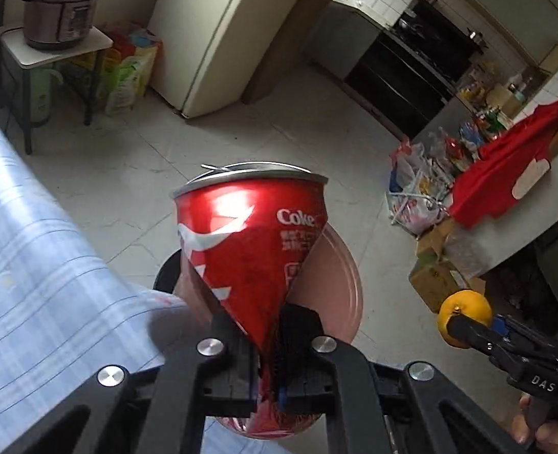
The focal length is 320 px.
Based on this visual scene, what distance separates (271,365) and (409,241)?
210.7 centimetres

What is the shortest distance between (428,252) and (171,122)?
165.2cm

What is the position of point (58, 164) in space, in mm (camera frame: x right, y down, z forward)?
(-876, -236, 1011)

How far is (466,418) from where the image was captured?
5.1cm

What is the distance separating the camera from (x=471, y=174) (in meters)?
1.628

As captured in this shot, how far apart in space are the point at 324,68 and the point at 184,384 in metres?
3.320

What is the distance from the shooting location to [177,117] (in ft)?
4.945

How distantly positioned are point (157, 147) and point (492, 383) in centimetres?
265.0

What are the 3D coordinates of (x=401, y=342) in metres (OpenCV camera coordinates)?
(0.621, 0.589, 1.440)

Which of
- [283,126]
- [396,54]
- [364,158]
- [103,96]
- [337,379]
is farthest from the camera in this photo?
[396,54]

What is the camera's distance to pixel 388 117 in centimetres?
287.4

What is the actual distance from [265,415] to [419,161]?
97.15 inches

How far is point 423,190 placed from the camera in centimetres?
193.2

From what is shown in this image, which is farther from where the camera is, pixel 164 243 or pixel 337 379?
pixel 164 243

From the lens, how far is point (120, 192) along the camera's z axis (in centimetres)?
111.7

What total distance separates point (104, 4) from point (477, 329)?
5.688ft

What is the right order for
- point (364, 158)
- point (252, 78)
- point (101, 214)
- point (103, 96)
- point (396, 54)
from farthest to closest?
point (396, 54) > point (364, 158) > point (252, 78) > point (103, 96) > point (101, 214)

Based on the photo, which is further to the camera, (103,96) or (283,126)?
(283,126)

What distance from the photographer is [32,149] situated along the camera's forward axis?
0.970 metres

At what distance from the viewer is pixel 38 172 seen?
0.945 meters

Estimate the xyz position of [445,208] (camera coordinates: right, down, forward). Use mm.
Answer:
(1062, -102, 1814)

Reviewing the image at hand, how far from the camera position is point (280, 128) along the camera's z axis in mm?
1926

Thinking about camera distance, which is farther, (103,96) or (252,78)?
(252,78)
